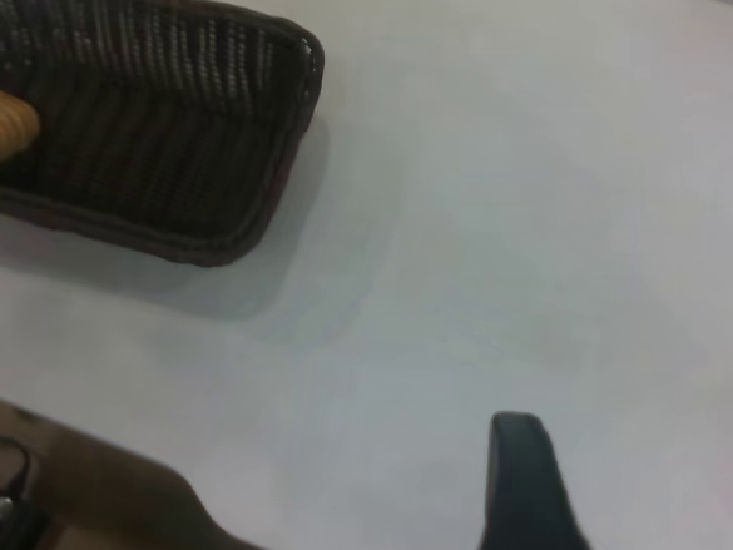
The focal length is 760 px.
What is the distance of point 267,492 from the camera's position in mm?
495

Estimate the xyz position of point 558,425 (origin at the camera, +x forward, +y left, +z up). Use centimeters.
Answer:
(52.3, -13.1, -10.3)

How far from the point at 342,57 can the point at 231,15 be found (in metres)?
0.142

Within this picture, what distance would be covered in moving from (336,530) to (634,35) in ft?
1.615

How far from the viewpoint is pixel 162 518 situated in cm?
131.9

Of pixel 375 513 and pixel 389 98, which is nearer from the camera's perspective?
pixel 375 513

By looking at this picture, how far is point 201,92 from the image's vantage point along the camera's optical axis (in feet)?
1.963

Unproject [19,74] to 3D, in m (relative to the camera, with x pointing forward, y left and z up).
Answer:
(0.617, 0.278, 0.161)

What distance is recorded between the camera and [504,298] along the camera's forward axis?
0.563 m

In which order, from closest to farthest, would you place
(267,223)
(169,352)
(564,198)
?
(267,223) < (169,352) < (564,198)

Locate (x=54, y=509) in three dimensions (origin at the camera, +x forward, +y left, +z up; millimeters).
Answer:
(1323, 537, -404)

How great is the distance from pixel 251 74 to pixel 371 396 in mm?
254

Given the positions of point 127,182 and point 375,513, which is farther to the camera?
point 127,182

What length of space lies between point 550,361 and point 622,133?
0.215 meters

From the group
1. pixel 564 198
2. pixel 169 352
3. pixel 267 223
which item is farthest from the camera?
pixel 564 198

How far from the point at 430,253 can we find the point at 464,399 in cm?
11.5

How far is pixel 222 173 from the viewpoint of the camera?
588mm

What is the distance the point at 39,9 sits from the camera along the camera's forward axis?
0.568 meters

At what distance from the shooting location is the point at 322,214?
0.588 meters

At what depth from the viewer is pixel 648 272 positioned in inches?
22.74

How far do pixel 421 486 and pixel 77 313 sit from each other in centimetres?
26.9

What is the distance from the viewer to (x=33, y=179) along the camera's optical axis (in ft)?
1.894

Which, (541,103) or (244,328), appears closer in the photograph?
(244,328)
